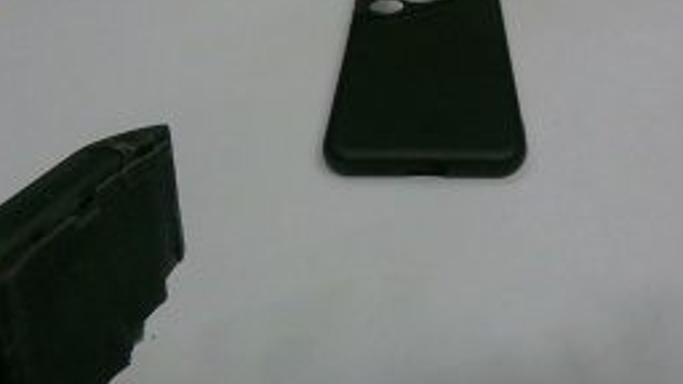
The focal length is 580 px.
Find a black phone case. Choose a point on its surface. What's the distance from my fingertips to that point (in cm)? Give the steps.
Where the fingertips would meet: at (454, 170), depth ≈ 11.4 cm
Black phone case: at (428, 121), depth ≈ 23.0 cm
Forward = object depth - fingertip depth = 23.0 - 11.4 = 11.6 cm
Right of the fingertips ≈ -0.1 cm
Down from the fingertips ≈ -1.2 cm
Distance = √(forward² + right² + down²) = √(11.6² + (-0.1)² + (-1.2)²) = 11.7 cm
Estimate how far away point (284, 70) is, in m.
0.279
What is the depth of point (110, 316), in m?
0.071
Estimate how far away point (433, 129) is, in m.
0.227
